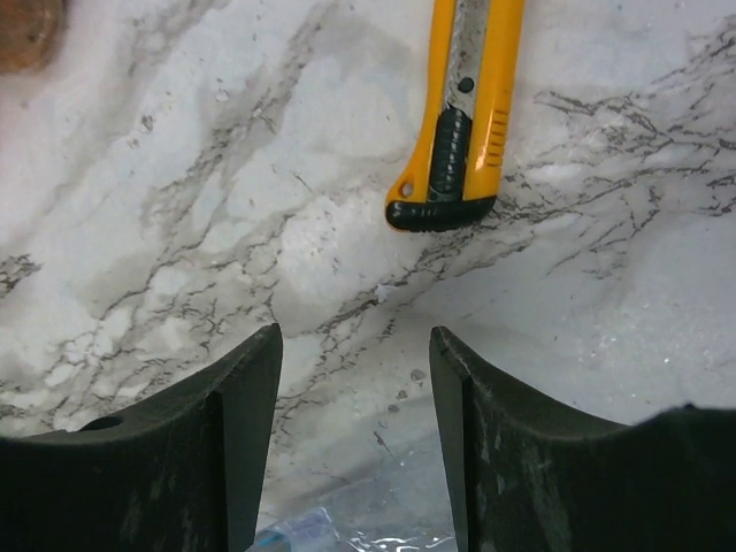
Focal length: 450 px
From the viewpoint of this shot, is the point at (229, 109) under 10 cm away? Answer yes or no.
no
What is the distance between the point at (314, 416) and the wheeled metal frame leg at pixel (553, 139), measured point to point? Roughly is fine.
I don't see a wheeled metal frame leg.
distance from camera to the yellow utility knife? Roughly is fine.
15 cm
In the actual world, the point at (526, 33) is how far from the point at (667, 129)? Roughly is fine.
6 cm
